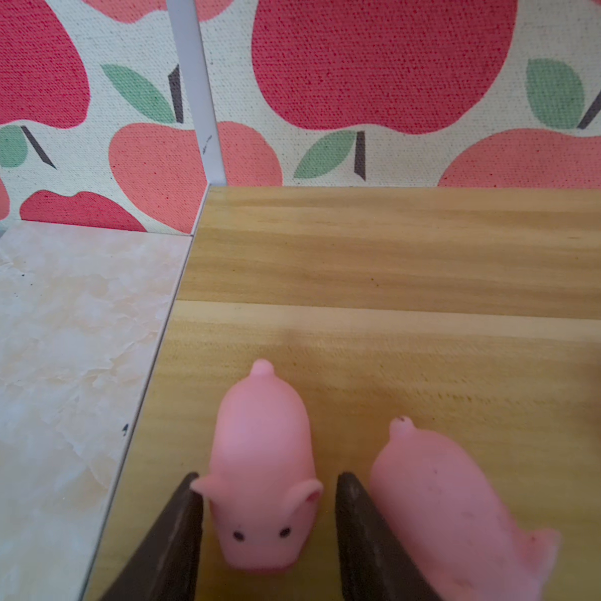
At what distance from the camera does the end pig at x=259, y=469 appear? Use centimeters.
8.5 cm
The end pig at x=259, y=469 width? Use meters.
0.031 m
